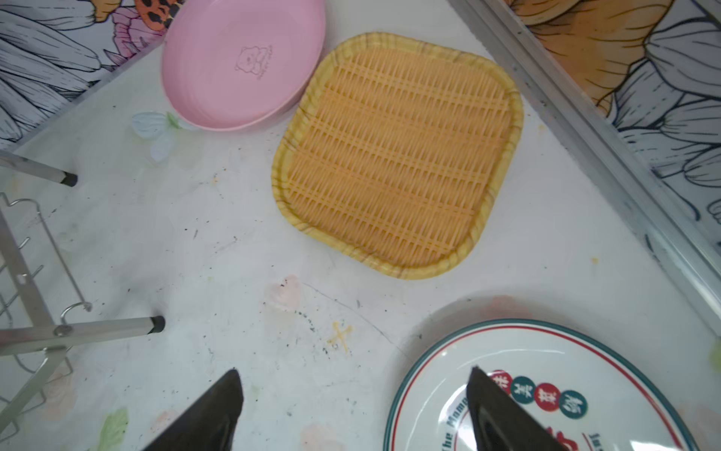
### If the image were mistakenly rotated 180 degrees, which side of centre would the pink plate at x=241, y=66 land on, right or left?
Right

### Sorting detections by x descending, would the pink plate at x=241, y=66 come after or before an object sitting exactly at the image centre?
After

